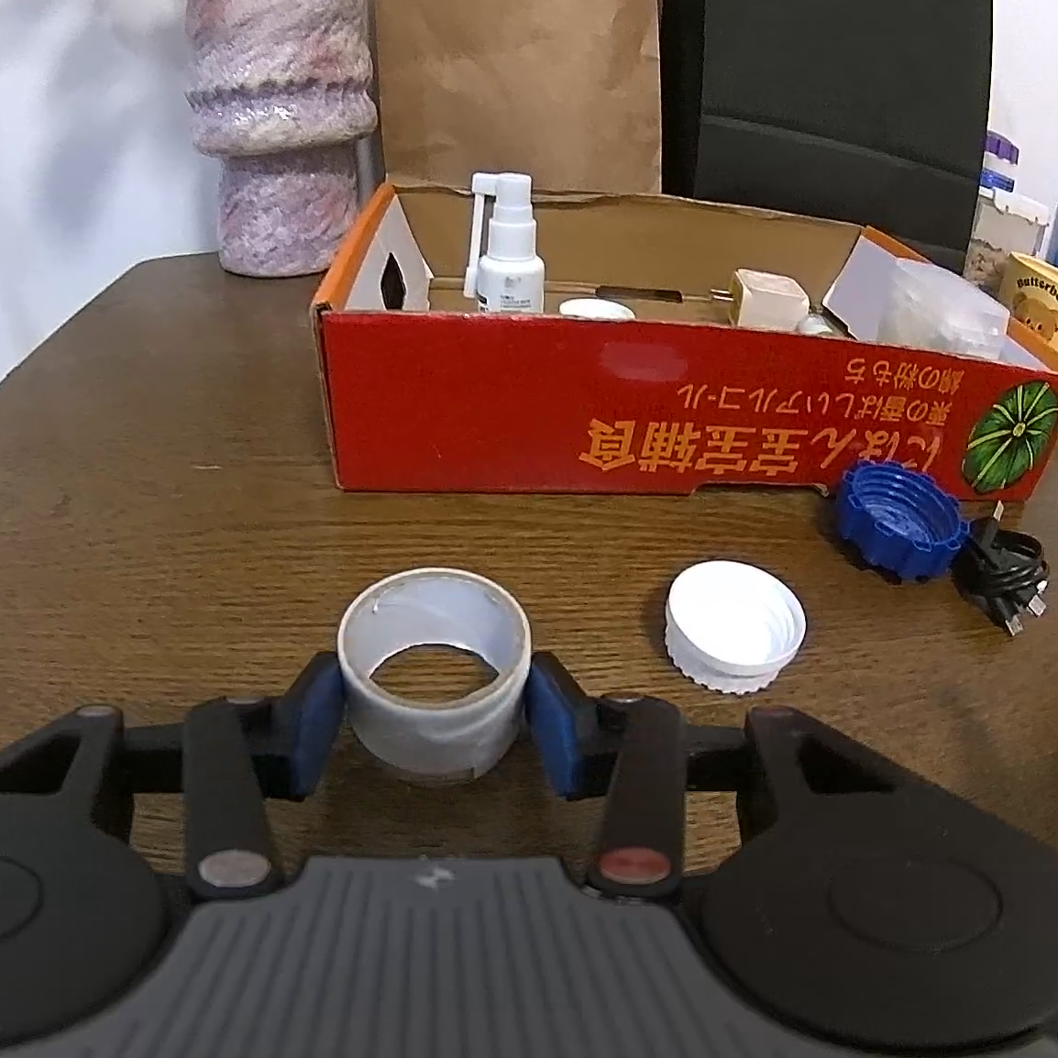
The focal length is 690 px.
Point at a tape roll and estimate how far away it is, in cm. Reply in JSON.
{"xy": [428, 606], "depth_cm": 17.2}
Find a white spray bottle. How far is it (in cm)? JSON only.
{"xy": [504, 279], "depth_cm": 27.7}
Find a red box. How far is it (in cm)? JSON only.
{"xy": [438, 394], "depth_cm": 22.3}
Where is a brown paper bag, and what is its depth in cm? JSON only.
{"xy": [514, 35], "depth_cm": 39.8}
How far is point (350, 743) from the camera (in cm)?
16.5
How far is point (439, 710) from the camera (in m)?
0.13
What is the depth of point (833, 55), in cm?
34.2
